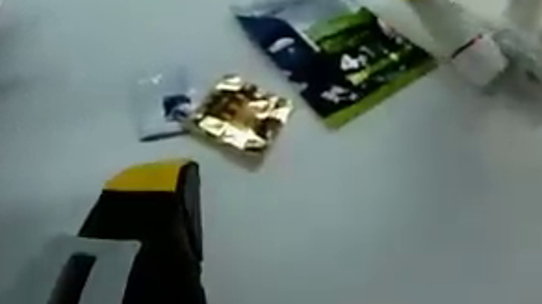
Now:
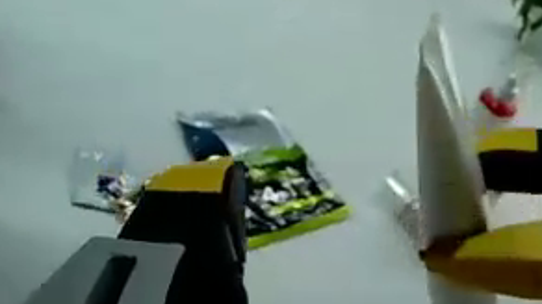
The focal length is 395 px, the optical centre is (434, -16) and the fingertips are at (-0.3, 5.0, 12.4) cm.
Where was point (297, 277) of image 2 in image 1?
[397, 142]
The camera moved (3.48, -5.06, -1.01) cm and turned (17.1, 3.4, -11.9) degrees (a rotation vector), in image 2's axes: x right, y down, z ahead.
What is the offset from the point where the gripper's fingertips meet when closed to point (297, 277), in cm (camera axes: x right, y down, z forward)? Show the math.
Match in image 1: (397, 142)
Lens distortion: too large to triangulate
Depth by eye ≈ 22.7 cm
Right of the camera ≈ -10.5 cm
Down from the camera ≈ 22.5 cm
Offset = (right, down, depth) - fingertips = (-10.5, 22.5, 22.7) - (-0.3, 5.0, 12.4) = (-10.2, 17.5, 10.3) cm
Between the fingers? no
